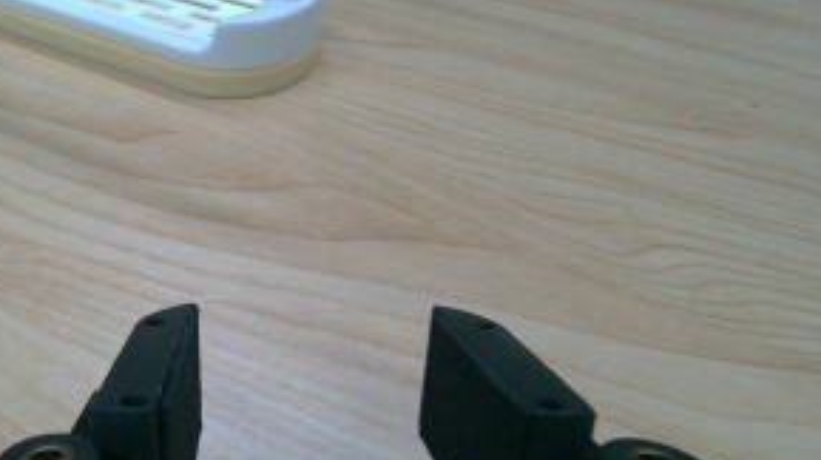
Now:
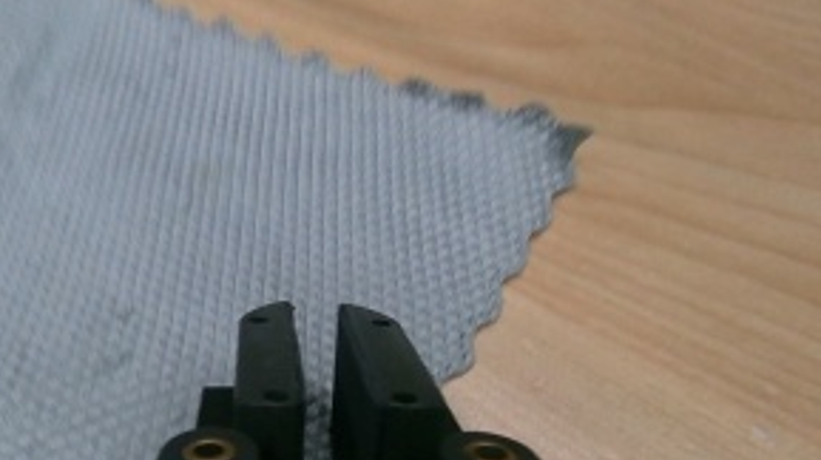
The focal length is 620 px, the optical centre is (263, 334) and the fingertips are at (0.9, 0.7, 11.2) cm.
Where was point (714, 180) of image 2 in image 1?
[399, 301]
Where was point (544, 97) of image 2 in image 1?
[264, 235]
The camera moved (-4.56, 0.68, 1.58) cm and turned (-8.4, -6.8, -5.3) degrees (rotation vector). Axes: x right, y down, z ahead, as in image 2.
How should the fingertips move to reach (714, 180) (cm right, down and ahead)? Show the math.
Match in image 1: (399, 301)
Lens distortion: small
Corrected for the turn = (399, 301) rotated by (8.4, 6.8, 5.3) degrees = (489, 223)
Parallax in x = 489 - 714 = -225 px
Pixels from centre = 489 - 263 = 226 px
Depth = (focal length · move right - pixels from centre · move ahead) / parallax = (620 · (-4.56) - 226 · 1.58) / (-225) = (-2827.2 - 357.08) / (-225) = -3184.28 / (-225) = 14.2 cm
Right of the camera ≈ 10.5 cm
Down from the camera ≈ -3.6 cm
Offset = (right, down, depth) - fingertips = (10.5, -3.6, 14.2) - (0.9, 0.7, 11.2) = (9.6, -4.3, 3.0) cm
If I closed now, would that point be between the fingertips? no
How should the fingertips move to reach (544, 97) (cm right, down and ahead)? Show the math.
Match in image 1: (264, 235)
Lens distortion: small
Corrected for the turn = (264, 235) rotated by (8.4, 6.8, 5.3) degrees = (353, 142)
Parallax in x = 353 - 544 = -191 px
Pixels from centre = 353 - 263 = 90 px
Depth = (focal length · move right - pixels from centre · move ahead) / parallax = (620 · (-4.56) - 90 · 1.58) / (-191) = (-2827.2 - 142.2) / (-191) = -2969.4 / (-191) = 15.5 cm
Right of the camera = (x - centre x) · depth / focal length = (544 - 263) · 15.5 / 620 = 7.0 cm
Down from the camera = (y - centre y) · depth / focal length = (97 - 334) · 15.5 / 620 = -5.9 cm
Offset = (right, down, depth) - fingertips = (7.0, -5.9, 15.5) - (0.9, 0.7, 11.2) = (6.1, -6.6, 4.3) cm
If I closed now, would that point be between the fingertips? no
